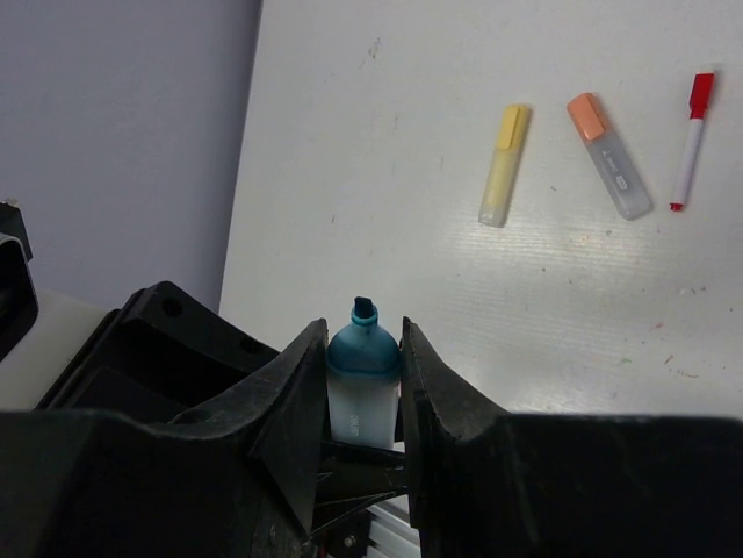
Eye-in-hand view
Q1. As pictured, are the gripper fingers to the right or the left of the yellow-capped pen seen at 505,163?
A1. Left

Q2. Horizontally in the image, is the yellow-capped pen seen at 505,163 on the left or the right of the thin red capped pen seen at 691,142?
A2. Left

Q3. Do the jaws appear to the right of the orange-capped pen seen at 610,171? (yes/no)
A3. No

Q4. i'm wondering: would 10 cm forward leave the fingertips short of the thin red capped pen seen at 691,142? (yes/no)
A4. Yes

